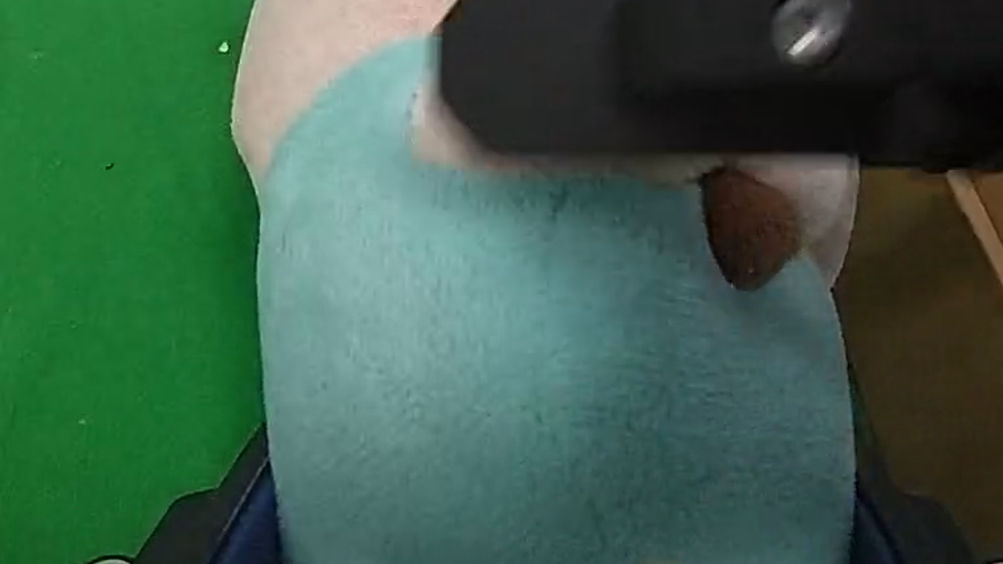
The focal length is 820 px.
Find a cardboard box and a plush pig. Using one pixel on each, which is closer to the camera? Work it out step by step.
Cardboard box: pixel (987, 323), depth ≈ 18.4 cm
Plush pig: pixel (560, 406), depth ≈ 7.9 cm
Comparison: 7.9 < 18.4
Closer: plush pig
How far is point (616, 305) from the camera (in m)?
0.08
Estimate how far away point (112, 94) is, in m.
0.17
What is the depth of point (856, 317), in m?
0.23
